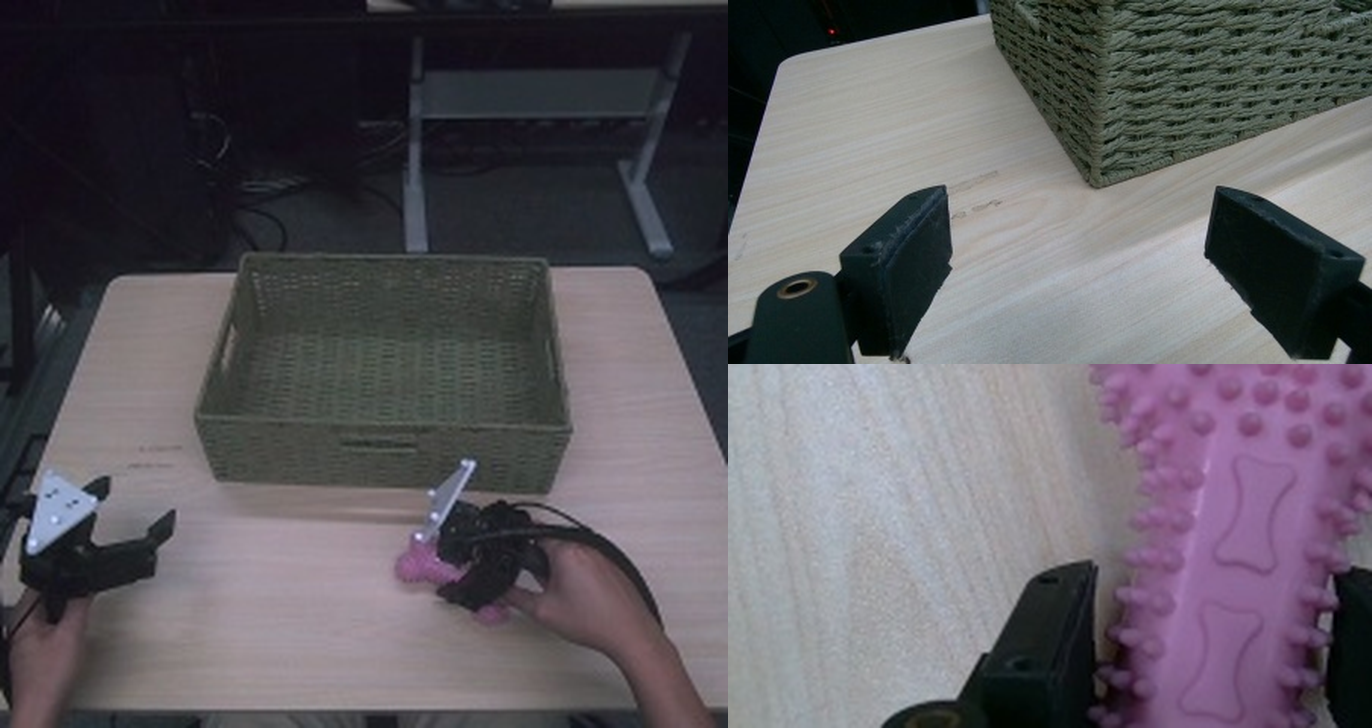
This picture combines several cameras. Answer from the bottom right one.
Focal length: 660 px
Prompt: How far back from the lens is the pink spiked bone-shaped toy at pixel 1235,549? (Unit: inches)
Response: about 2.9 in

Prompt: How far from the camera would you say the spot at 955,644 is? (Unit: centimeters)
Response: about 11.9 cm

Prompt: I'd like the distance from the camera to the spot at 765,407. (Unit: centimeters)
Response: about 12.6 cm

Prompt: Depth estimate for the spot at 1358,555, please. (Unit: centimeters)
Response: about 10.8 cm

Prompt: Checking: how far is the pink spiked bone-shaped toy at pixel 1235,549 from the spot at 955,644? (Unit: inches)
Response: about 2.4 in

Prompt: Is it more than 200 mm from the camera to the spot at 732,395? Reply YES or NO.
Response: NO

